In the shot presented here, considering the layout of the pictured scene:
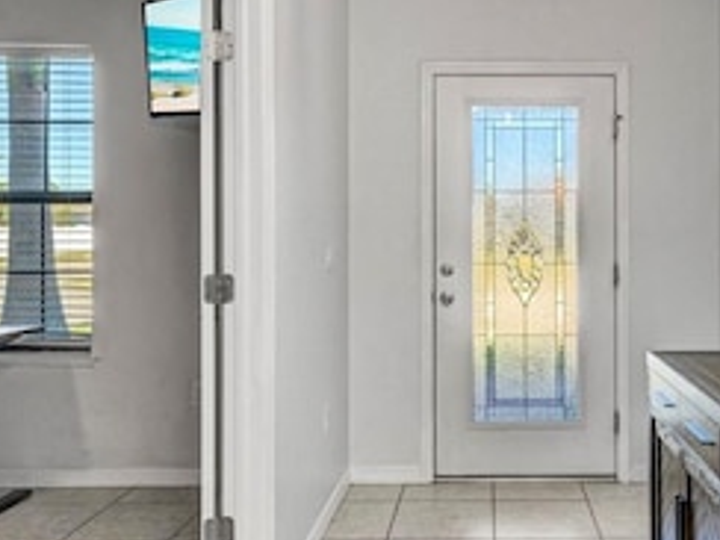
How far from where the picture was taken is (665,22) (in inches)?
154

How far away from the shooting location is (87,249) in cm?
443

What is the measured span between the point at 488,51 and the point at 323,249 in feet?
4.34

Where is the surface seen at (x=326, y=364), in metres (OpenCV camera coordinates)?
(-0.12, 0.39, 3.66)

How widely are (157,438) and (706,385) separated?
288cm

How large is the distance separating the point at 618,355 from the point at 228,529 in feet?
7.17

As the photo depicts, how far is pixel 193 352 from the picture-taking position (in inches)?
170

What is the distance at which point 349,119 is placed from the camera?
412 cm

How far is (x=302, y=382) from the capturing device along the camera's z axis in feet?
10.5

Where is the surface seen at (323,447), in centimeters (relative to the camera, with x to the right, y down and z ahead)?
(-13, 73, 362)

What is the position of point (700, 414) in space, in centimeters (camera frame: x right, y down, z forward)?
(95, 40, 224)

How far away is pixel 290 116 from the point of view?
2.94 m

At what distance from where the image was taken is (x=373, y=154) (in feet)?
13.6

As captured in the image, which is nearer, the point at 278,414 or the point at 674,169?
the point at 278,414

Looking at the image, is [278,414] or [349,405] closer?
[278,414]

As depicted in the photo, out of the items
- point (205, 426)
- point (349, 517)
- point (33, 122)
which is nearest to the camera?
point (205, 426)

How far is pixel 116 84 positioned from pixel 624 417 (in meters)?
2.98

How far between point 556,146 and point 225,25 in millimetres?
1982

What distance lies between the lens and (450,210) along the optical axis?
4091mm

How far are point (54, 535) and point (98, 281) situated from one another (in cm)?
121

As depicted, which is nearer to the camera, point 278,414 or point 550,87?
point 278,414

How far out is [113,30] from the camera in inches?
169

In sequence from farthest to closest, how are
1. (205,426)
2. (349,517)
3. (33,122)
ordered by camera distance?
(33,122) → (349,517) → (205,426)
